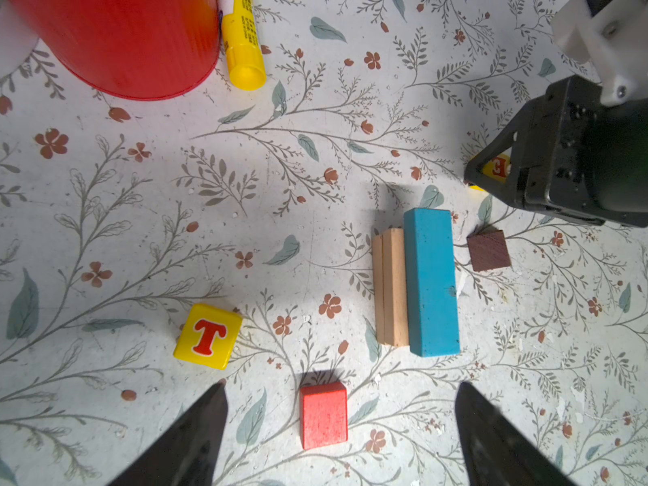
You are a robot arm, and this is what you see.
### If the brown block located at x=487, y=245 were pushed directly toward the centre of the photo, which way would it move in the image, right or left?
Left.

### If both were identical tools, which would look smaller to this wrist camera, the brown block located at x=487, y=245 or the yellow cube located at x=212, y=328?
The brown block.

### If a crop box centered on the small red cube located at x=322, y=399 were slid until it was centered on the yellow cube located at x=212, y=328, would it slide left or right?
Left.

### With pixel x increasing to the right, is the brown block located at x=487, y=245's x-coordinate minus the image centre's x negative or positive?
Positive.

### A robot computes the horizontal offset from the yellow cube located at x=212, y=328 to the small red cube located at x=322, y=399 in image pixels, with x increasing rightward. Is that offset positive or negative?
Positive.

